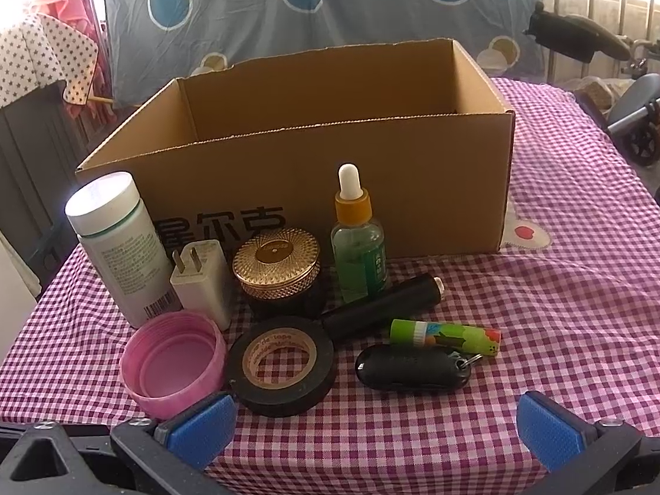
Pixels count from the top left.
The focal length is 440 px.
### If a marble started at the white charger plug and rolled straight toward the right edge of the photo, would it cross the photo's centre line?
yes

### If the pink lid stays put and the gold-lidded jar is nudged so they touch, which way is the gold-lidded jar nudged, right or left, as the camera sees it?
left

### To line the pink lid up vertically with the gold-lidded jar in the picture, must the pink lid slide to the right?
yes

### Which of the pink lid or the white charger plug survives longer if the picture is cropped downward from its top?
the pink lid

